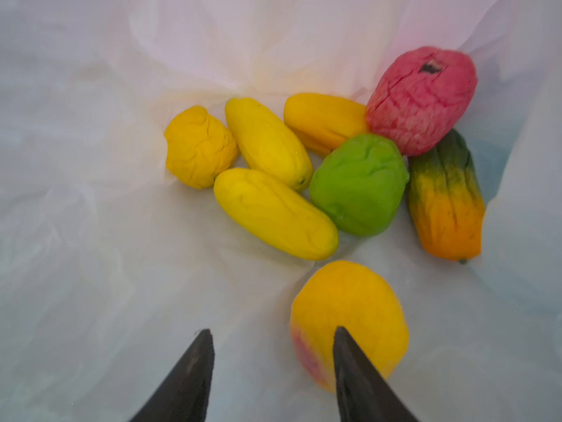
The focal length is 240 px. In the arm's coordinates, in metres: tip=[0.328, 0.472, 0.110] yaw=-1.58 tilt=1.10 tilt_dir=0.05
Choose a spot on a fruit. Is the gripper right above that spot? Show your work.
Fruit: pixel (270, 147)
Where the gripper would land: (284, 364)
Error right in the image ≈ -0.004 m
Error up in the image ≈ 0.153 m
Image right, in the arm's axes = (cos(yaw), sin(yaw)) = (cos(-1.58), sin(-1.58)) = (-0.009, -1.000)
Image up, in the arm's axes = (-sin(yaw), cos(yaw)) = (1.000, -0.009)
Move = error right × image right + error up × image up = -0.004 × (-0.009, -1.000) + 0.153 × (1.000, -0.009) = (0.153, 0.003) m
New position = tip + move = (0.328, 0.472) + (0.153, 0.003) = (0.481, 0.475) m
Length of the move = √(0.153² + 0.003²) = 0.153 m
Lined up (within 0.02 m)? 0.153 ≥ 0.02, so no
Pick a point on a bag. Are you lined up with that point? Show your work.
Bag: pixel (90, 260)
Where the gripper would land: (284, 364)
Error right in the image ≈ -0.181 m
Error up in the image ≈ 0.077 m
Image right, in the arm's axes = (cos(yaw), sin(yaw)) = (cos(-1.58), sin(-1.58)) = (-0.009, -1.000)
Image up, in the arm's axes = (-sin(yaw), cos(yaw)) = (1.000, -0.009)
Move = error right × image right + error up × image up = -0.181 × (-0.009, -1.000) + 0.077 × (1.000, -0.009) = (0.079, 0.180) m
New position = tip + move = (0.328, 0.472) + (0.079, 0.180) = (0.407, 0.652) m
Length of the move = √(0.079² + 0.180²) = 0.197 m
Lined up (within 0.02 m)? 0.197 ≥ 0.02, so no
